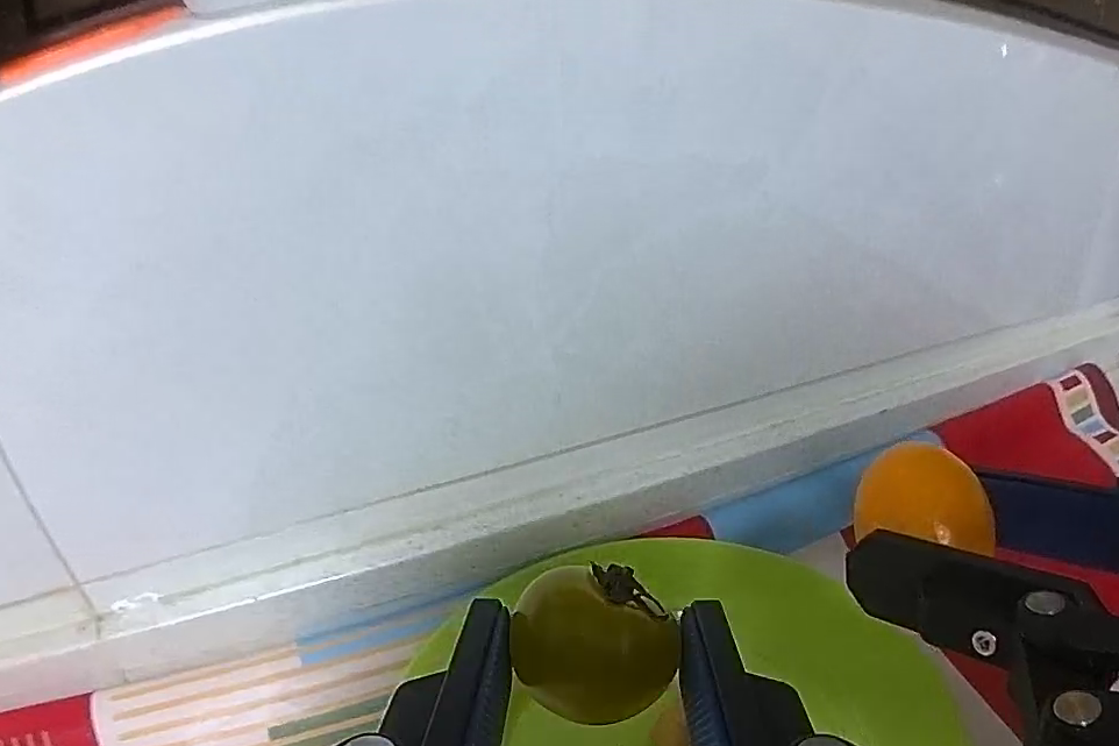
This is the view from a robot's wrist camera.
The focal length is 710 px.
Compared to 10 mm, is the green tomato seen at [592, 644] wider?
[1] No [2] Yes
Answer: [2]
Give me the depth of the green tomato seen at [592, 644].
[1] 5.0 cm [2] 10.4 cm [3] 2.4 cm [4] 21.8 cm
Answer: [2]
